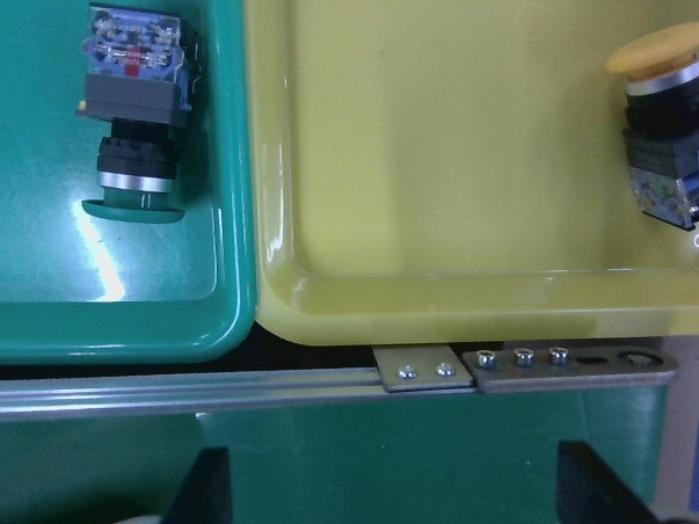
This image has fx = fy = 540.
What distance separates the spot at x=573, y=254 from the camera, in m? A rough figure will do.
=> About 0.26m
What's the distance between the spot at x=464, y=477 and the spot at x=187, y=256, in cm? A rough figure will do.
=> About 15cm
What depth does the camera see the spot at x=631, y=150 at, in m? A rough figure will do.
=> About 0.24m
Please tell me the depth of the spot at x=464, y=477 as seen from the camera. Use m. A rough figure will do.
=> About 0.21m
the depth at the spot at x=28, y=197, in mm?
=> About 234mm
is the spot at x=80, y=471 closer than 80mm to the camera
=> Nope
